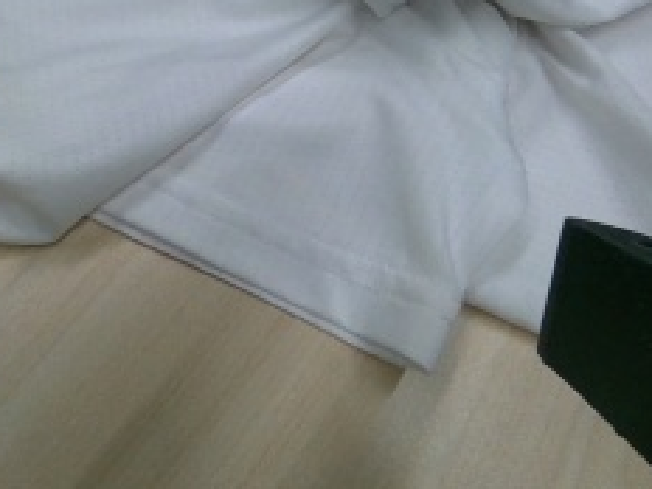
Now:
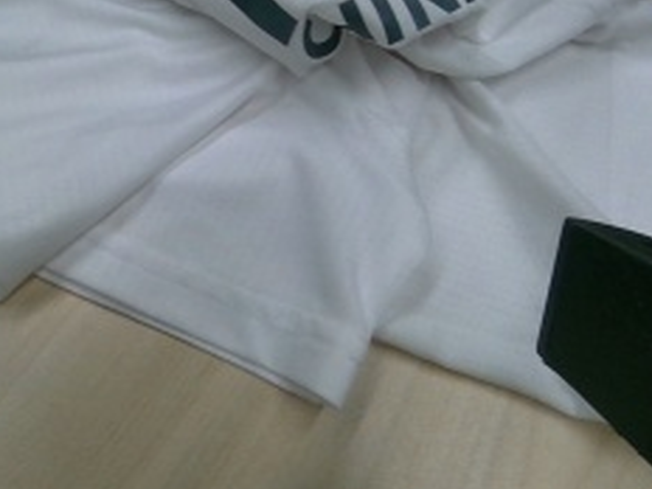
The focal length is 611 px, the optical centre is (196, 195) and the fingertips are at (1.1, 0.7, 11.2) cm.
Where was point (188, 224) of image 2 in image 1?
[259, 168]
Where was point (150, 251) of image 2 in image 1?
[216, 196]
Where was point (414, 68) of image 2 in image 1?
[503, 14]
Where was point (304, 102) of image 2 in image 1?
[384, 45]
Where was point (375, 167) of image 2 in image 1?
[467, 114]
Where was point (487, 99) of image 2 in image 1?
[584, 50]
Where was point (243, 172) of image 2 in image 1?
[319, 116]
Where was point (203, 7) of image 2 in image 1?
out of view
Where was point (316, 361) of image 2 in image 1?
[402, 320]
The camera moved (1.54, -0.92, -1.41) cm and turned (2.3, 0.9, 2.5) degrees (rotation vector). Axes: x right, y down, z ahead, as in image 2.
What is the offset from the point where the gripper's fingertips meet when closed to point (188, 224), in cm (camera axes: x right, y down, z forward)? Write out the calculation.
In image 1: (259, 168)
Lens distortion: small
Corrected for the turn = (259, 168) rotated by (-2.3, -0.9, -2.5) degrees = (249, 190)
Disparity in x = 249 - 188 = 61 px
Pixels from centre = 249 - 196 = 53 px
Depth = (focal length * move right - pixels from centre * move ahead) / disparity = (611 * 1.54 - 53 * (-1.41)) / 61 = (940.94 - (-74.73)) / 61 = 1015.67 / 61 = 16.7 cm
Right of the camera = (x - centre x) * depth / focal length = (188 - 196) * 16.7 / 611 = -0.2 cm
Down from the camera = (y - centre y) * depth / focal length = (224 - 195) * 16.7 / 611 = 0.8 cm
From the fingertips = (right, down, depth) - fingertips = (-0.2, 0.8, 16.7) - (1.1, 0.7, 11.2) = (-1.3, 0.1, 5.5) cm
If I closed now, would that point be between the fingertips? no
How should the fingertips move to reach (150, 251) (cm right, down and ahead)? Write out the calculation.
In image 1: (216, 196)
Lens distortion: small
Corrected for the turn = (216, 196) rotated by (-2.3, -0.9, -2.5) degrees = (207, 220)
Disparity in x = 207 - 150 = 57 px
Pixels from centre = 207 - 196 = 11 px
Depth = (focal length * move right - pixels from centre * move ahead) / disparity = (611 * 1.54 - 11 * (-1.41)) / 57 = (940.94 - (-15.51)) / 57 = 956.45 / 57 = 16.8 cm
Right of the camera = (x - centre x) * depth / focal length = (150 - 196) * 16.8 / 611 = -1.3 cm
Down from the camera = (y - centre y) * depth / focal length = (251 - 195) * 16.8 / 611 = 1.5 cm
From the fingertips = (right, down, depth) - fingertips = (-1.3, 1.5, 16.8) - (1.1, 0.7, 11.2) = (-2.4, 0.8, 5.6) cm
If I closed now, would that point be between the fingertips? no
